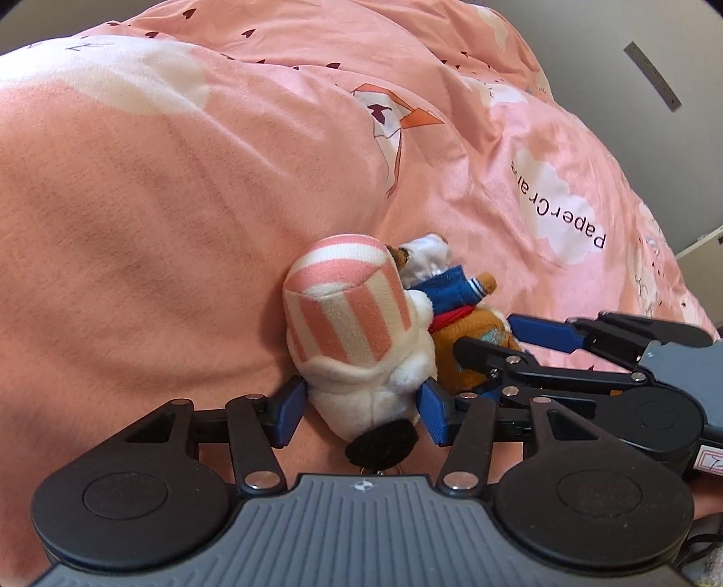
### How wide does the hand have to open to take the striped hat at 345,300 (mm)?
50 millimeters

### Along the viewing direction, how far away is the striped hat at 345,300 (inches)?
5.0 inches

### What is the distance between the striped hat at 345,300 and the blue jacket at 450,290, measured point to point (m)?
0.091 meters

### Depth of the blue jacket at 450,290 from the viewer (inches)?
7.7 inches

